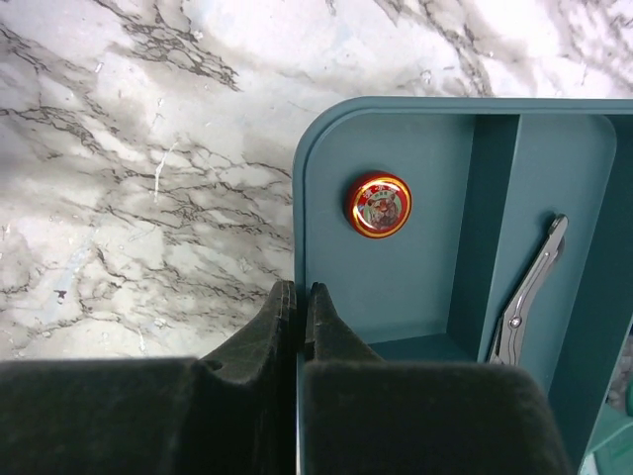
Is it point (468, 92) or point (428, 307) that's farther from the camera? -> point (468, 92)
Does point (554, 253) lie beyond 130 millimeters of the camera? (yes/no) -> yes
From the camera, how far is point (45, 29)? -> 206 millimeters
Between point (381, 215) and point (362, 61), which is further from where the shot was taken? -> point (362, 61)
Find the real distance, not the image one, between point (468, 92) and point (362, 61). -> 92 millimeters
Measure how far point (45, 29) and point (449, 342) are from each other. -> 270 millimeters
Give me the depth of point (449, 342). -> 194 millimeters
